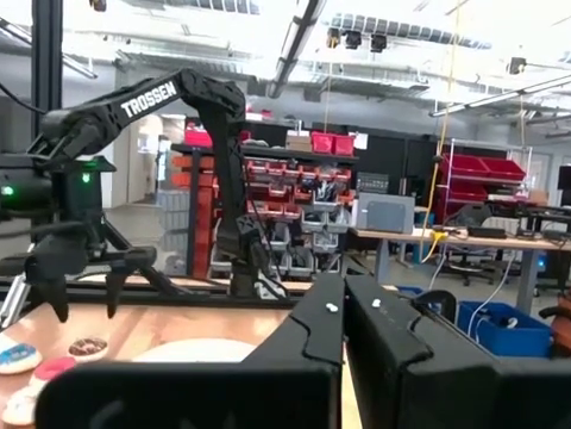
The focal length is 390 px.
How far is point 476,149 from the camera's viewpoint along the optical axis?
4631 mm

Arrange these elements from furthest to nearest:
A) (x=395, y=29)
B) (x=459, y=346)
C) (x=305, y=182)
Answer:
(x=395, y=29) > (x=305, y=182) > (x=459, y=346)

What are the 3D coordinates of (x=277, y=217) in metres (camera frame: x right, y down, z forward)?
(-0.041, 0.017, 2.211)

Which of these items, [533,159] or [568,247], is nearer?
[568,247]

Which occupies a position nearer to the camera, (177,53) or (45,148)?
(45,148)

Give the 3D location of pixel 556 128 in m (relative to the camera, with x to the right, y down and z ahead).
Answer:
(3.552, -1.133, 4.849)

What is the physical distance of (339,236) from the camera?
7.563 feet

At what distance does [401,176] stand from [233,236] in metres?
3.39

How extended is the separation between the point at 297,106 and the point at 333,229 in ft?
9.63

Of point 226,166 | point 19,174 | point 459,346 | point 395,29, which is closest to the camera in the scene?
point 459,346

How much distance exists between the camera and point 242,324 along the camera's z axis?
2.137ft

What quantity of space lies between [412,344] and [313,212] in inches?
86.92

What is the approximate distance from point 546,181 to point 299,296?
17.210ft

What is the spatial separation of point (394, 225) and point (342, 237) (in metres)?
0.33

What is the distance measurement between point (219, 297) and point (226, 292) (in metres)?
0.04

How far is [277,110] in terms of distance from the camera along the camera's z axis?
480.6 centimetres

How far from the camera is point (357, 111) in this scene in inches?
190.36

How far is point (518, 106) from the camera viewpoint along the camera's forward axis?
4.81m

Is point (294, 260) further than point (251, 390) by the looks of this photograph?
Yes

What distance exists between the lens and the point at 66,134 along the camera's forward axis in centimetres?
47.1

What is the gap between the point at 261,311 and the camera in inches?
28.16

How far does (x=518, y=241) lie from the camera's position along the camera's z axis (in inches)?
94.82

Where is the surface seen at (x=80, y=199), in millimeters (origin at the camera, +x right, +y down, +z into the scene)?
(-252, -18, 485)
